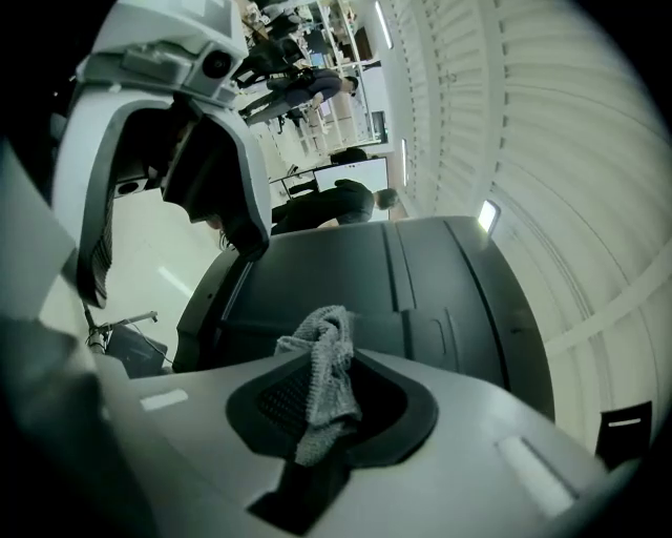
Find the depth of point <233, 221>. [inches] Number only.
3.3

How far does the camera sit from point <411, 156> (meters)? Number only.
3.494

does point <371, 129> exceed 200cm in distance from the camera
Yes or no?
yes

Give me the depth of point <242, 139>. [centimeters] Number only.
7.6

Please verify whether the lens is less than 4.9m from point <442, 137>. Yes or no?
yes

